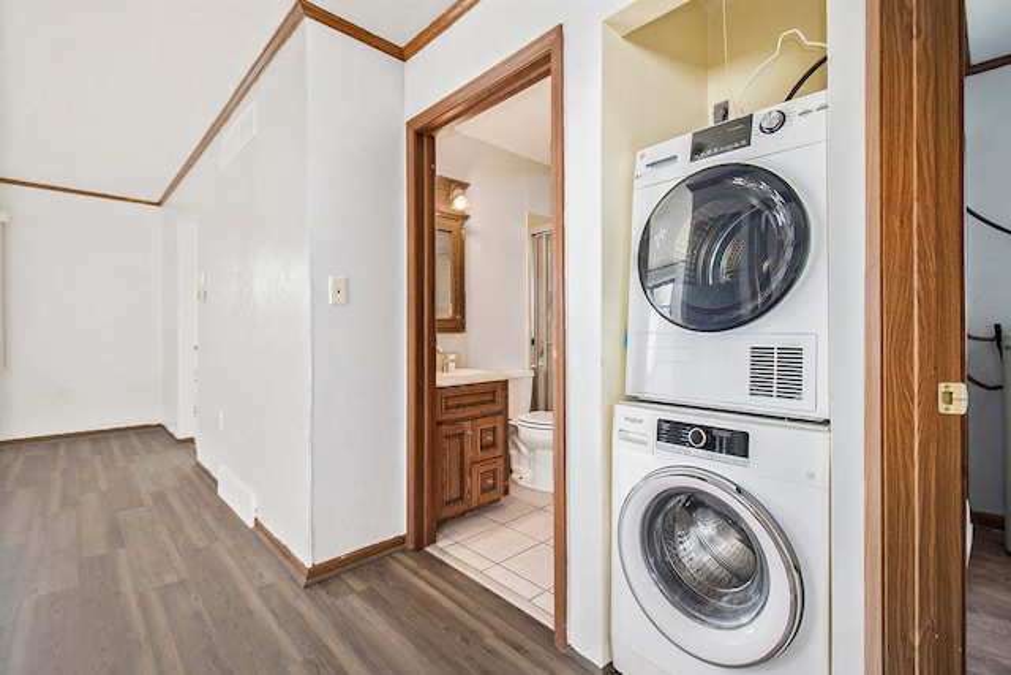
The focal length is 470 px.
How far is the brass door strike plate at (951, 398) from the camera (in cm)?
86.7
